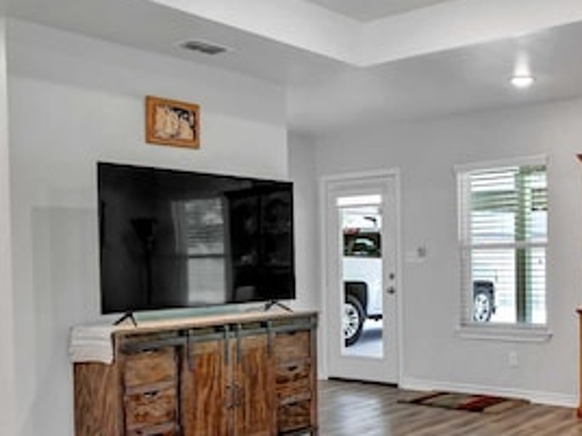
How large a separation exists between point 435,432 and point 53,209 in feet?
8.97

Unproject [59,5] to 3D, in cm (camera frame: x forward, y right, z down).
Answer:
(411, -107, -101)

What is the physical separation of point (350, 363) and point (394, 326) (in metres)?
0.70

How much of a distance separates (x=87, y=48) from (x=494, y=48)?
2.29m

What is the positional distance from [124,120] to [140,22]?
2.13 ft

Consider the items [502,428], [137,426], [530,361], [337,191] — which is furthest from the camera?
[337,191]

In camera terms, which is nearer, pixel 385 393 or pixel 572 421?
pixel 572 421

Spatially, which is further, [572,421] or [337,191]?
[337,191]

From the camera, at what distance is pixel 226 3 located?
4.31 meters

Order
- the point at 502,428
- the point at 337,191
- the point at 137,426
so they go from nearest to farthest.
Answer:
the point at 137,426 < the point at 502,428 < the point at 337,191

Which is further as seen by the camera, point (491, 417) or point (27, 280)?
point (491, 417)

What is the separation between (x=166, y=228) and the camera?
15.2 ft

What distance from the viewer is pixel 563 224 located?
5.90m

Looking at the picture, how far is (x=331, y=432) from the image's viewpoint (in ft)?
17.2

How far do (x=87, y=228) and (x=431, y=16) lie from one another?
2.34 m

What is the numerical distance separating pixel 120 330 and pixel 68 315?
1.53ft

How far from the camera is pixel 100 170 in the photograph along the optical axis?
439cm

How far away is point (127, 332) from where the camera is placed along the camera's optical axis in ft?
13.6

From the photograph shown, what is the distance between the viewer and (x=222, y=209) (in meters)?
4.92

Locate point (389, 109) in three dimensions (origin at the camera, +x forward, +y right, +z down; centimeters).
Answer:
(646, 84, -90)

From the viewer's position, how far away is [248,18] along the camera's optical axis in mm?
4399

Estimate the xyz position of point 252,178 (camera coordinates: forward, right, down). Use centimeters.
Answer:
(514, -22, -24)

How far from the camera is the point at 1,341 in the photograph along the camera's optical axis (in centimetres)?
436
